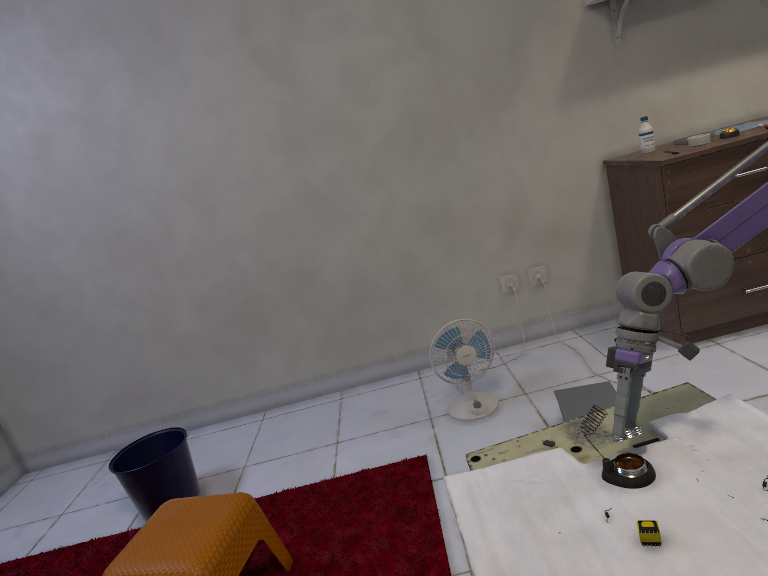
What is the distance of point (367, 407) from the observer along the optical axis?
7.642 ft

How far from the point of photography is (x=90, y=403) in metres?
2.547

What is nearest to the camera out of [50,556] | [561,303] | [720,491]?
[720,491]

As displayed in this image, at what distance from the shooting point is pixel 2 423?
8.383 ft

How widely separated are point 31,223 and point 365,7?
1.784 metres

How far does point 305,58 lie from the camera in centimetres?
219.9

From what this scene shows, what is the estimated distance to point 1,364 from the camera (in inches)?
97.64

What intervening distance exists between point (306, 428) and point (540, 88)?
1.849m

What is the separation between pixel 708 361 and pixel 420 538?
4.332 feet

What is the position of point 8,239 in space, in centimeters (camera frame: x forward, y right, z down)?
(233.6, -172.7, -22.3)

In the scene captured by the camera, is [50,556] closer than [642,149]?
Yes

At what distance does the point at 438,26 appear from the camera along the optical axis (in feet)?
7.180

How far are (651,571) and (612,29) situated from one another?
7.385 feet

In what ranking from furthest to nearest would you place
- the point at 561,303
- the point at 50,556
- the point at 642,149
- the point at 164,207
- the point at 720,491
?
the point at 561,303 > the point at 164,207 > the point at 642,149 > the point at 50,556 > the point at 720,491

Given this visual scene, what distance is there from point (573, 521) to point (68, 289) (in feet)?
7.987

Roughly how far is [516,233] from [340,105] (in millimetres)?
1005

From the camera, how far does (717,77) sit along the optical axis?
89.95 inches

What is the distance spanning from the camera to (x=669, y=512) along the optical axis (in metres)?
0.757

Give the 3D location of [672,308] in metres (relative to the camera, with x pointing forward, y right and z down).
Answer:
(2.100, 1.193, 0.085)

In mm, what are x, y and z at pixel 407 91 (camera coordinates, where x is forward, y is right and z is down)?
(2248, 104, -869)

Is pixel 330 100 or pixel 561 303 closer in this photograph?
pixel 330 100

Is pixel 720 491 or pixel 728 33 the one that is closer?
pixel 720 491

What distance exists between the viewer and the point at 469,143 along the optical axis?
7.586ft
